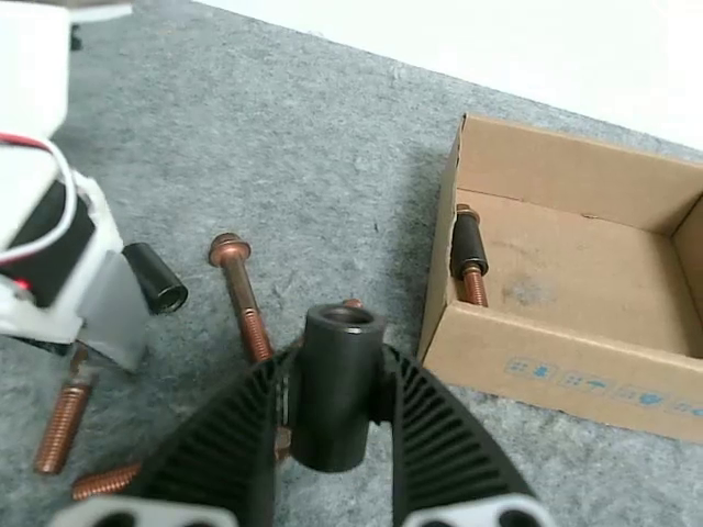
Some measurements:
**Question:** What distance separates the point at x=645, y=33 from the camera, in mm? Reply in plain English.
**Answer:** Relative to the camera, the point at x=645, y=33 sits at a depth of 363 millimetres.

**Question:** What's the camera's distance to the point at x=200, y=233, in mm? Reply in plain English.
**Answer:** The camera is separated from the point at x=200, y=233 by 258 millimetres.

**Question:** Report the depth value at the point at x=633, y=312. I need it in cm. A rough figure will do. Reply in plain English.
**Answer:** From the lens, the point at x=633, y=312 is about 27 centimetres away.

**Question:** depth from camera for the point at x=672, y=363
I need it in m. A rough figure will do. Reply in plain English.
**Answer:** The estimated depth of the point at x=672, y=363 from the camera is 0.18 metres.

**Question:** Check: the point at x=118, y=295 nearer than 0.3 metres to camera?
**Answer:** Yep

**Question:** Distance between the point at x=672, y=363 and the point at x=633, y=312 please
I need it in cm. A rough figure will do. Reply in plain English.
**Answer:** Measured point to point, the point at x=672, y=363 and the point at x=633, y=312 are 9 centimetres apart.

